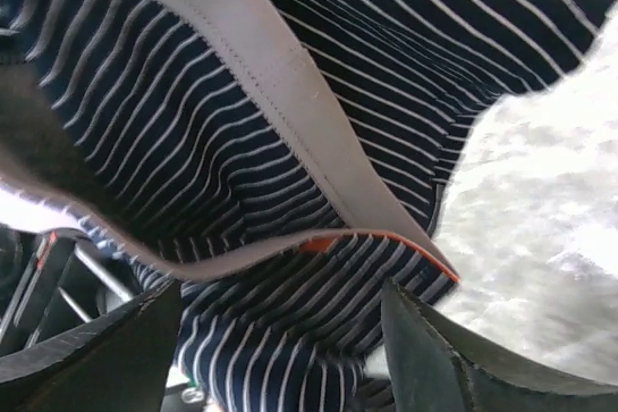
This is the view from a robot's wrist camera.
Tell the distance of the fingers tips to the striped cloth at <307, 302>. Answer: around 0.5 inches
